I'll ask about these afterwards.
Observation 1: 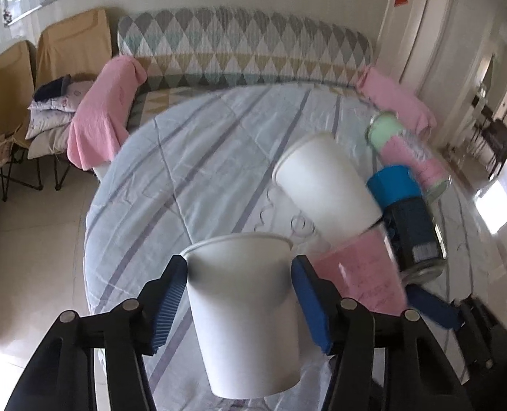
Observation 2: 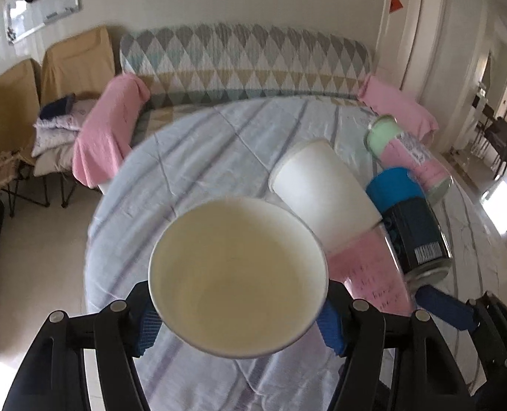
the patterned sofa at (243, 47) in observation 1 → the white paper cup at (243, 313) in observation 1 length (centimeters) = 126.1
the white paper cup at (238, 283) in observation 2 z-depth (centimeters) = 9.7
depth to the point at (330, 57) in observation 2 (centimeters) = 115.2
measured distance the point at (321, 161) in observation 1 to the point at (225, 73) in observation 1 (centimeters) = 113.4
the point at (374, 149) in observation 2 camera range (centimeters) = 27.9
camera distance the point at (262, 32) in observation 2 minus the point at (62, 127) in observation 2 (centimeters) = 25.1
